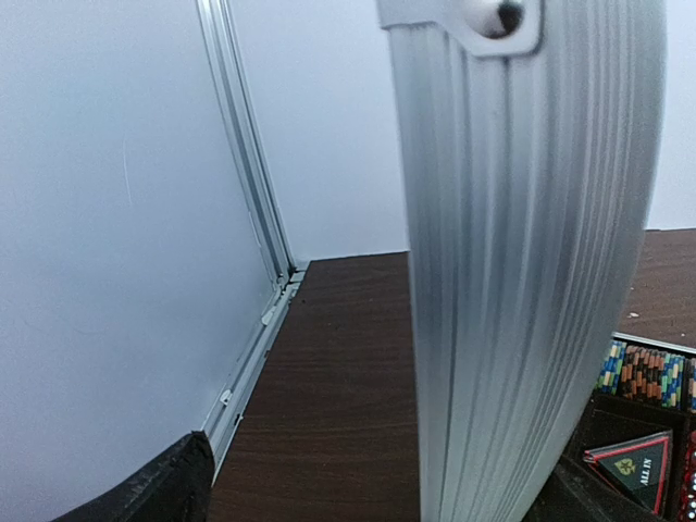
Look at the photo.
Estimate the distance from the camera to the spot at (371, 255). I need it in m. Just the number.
0.488
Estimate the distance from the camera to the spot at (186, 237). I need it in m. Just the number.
0.336
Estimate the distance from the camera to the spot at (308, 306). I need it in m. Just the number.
0.405
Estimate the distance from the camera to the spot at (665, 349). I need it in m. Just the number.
0.192
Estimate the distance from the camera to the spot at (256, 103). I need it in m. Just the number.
0.432
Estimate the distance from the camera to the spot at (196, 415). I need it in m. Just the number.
0.310
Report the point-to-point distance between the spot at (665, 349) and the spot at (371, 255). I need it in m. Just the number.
0.365
